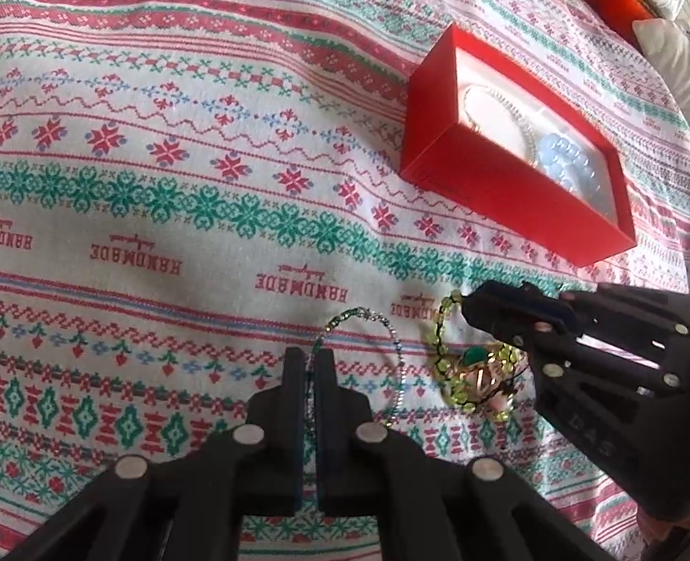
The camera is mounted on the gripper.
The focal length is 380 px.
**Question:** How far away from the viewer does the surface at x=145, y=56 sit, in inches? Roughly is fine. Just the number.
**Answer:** 6

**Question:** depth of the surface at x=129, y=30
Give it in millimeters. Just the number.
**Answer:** 151

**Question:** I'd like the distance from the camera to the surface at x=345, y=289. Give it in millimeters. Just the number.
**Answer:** 166

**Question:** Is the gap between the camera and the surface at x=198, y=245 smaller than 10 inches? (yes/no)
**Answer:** yes

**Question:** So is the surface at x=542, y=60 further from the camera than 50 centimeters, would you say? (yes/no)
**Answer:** no

